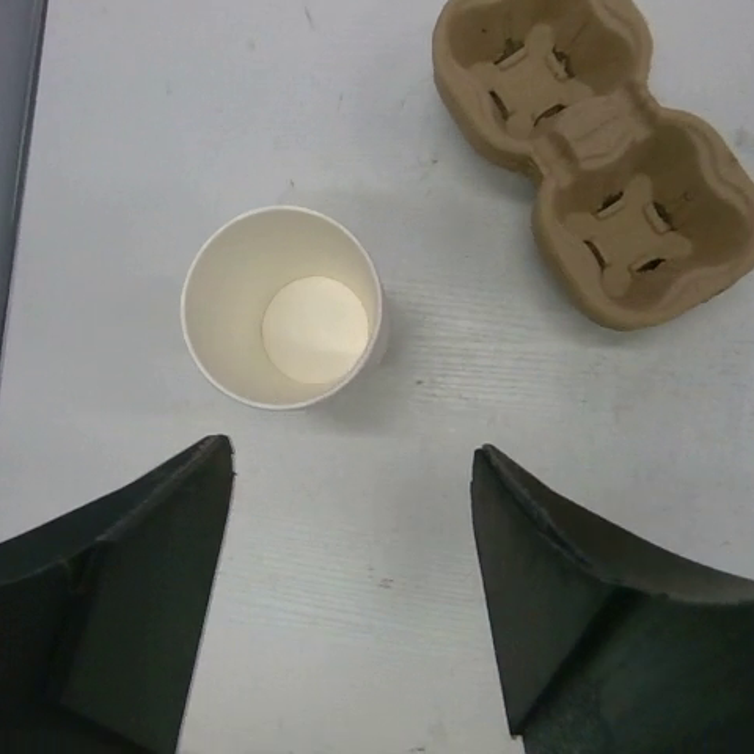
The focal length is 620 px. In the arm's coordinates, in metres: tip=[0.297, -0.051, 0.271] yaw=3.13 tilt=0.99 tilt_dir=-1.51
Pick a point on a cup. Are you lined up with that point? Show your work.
Cup: pixel (285, 325)
Spot straight below the gripper: (407, 450)
Offset right in the image: about -0.065 m
Offset up in the image: about 0.068 m
Image right, in the arm's axes = (cos(yaw), sin(yaw)) = (cos(3.13), sin(3.13)) = (-1.000, 0.012)
Image up, in the arm's axes = (-sin(yaw), cos(yaw)) = (-0.012, -1.000)
Move = offset right * image right + offset up * image up = -0.065 * (-1.000, 0.012) + 0.068 * (-0.012, -1.000) = (0.064, -0.069) m
Target = tip + move = (0.297, -0.051) + (0.064, -0.069) = (0.361, -0.120) m
Length of the move = sqrt(0.064^2 + (-0.069)^2) = 0.094 m
Lined up (within 0.02 m)? 0.094 >= 0.02, so no
